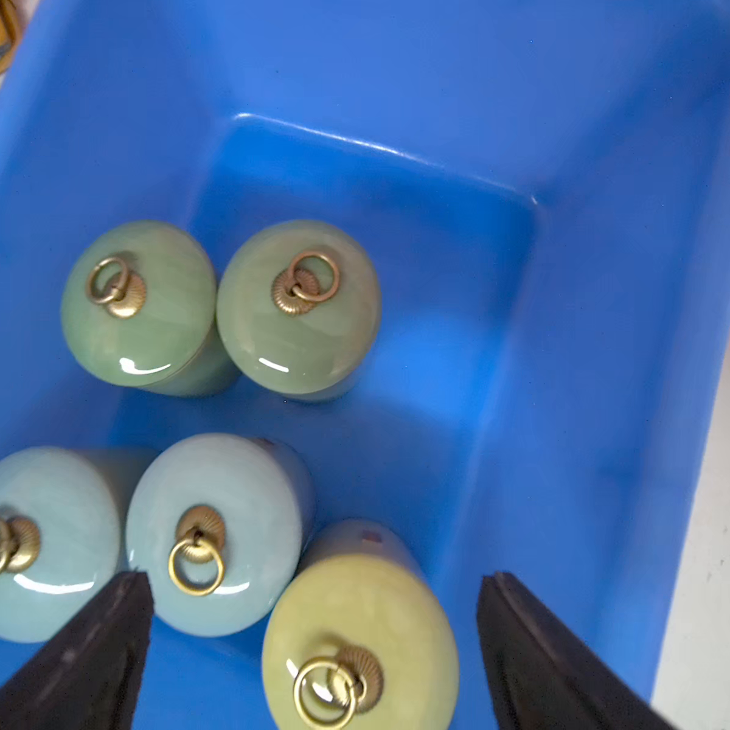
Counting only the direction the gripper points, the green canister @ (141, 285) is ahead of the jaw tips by 0.129 metres.
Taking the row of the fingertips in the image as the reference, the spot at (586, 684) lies below it.
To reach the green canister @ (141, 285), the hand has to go left.
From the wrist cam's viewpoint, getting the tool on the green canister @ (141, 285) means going up.
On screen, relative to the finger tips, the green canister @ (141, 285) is higher.
